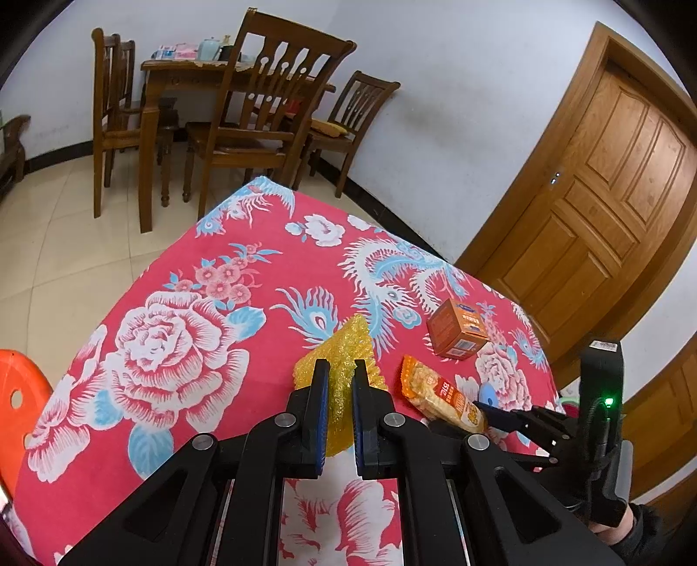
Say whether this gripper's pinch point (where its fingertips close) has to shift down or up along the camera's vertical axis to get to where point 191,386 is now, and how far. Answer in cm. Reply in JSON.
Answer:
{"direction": "down", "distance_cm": 2.5}

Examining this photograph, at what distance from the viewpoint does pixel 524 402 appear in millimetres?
273

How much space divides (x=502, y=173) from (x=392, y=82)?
0.95 metres

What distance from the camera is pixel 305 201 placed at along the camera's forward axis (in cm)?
39.0

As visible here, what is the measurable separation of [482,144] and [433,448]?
1.53m

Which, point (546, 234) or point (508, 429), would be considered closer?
point (508, 429)

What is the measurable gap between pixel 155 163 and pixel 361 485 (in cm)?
197.8

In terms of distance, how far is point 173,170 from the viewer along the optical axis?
4.336 feet

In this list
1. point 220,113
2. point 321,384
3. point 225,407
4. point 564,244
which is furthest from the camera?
point 564,244

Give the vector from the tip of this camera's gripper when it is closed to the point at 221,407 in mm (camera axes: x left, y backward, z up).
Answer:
(80, -25, -38)

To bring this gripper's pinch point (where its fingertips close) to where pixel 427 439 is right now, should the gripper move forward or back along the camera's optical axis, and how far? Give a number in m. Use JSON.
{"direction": "back", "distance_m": 0.064}

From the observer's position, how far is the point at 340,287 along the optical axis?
0.28 m

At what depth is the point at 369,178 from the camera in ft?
5.60

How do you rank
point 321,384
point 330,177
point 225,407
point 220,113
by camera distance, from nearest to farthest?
point 321,384 < point 225,407 < point 220,113 < point 330,177

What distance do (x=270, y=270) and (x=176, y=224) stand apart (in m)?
1.07

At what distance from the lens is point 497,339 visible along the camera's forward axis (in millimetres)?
342

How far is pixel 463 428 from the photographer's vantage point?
0.19m

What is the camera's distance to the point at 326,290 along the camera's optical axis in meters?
0.27

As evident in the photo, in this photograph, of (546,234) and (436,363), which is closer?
(436,363)

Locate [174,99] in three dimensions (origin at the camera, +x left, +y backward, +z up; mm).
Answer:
(1143, -1174, 1346)

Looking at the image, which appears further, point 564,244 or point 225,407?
point 564,244

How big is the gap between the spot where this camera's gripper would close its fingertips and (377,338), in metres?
0.13

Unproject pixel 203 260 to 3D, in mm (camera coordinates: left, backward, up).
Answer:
(135, -235, 37)

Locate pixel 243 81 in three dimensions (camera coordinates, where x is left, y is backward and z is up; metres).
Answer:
(0.320, -0.616, 0.702)

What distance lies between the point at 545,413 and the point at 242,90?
41.15 inches

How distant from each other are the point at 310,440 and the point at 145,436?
0.13 metres

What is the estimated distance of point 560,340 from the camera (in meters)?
1.21
